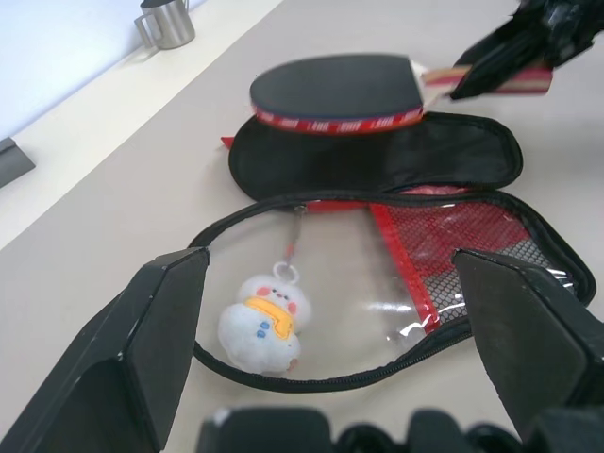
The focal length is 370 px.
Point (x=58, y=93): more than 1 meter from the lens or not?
No
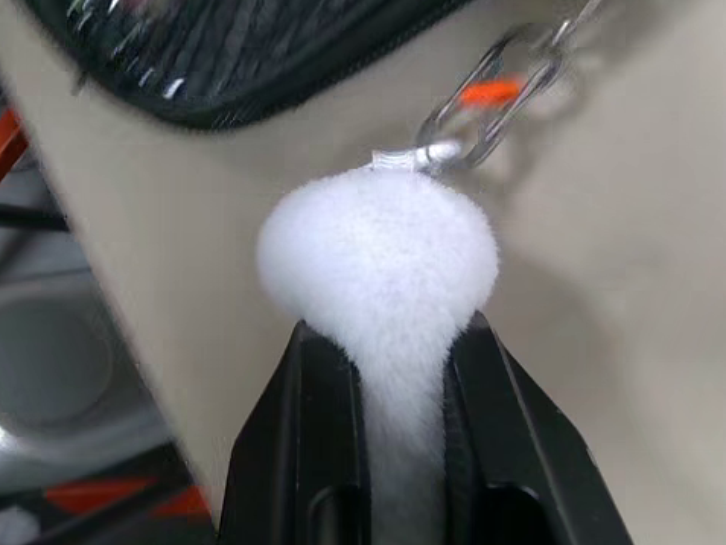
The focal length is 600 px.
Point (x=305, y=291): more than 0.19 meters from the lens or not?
No
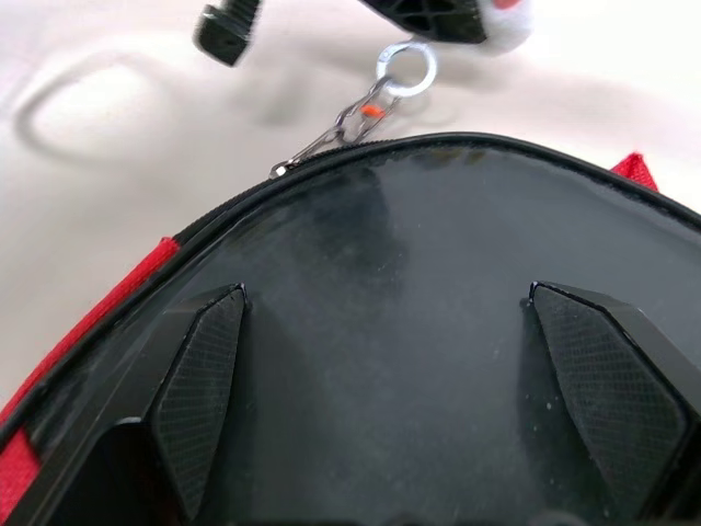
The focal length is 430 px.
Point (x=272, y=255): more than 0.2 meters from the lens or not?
No
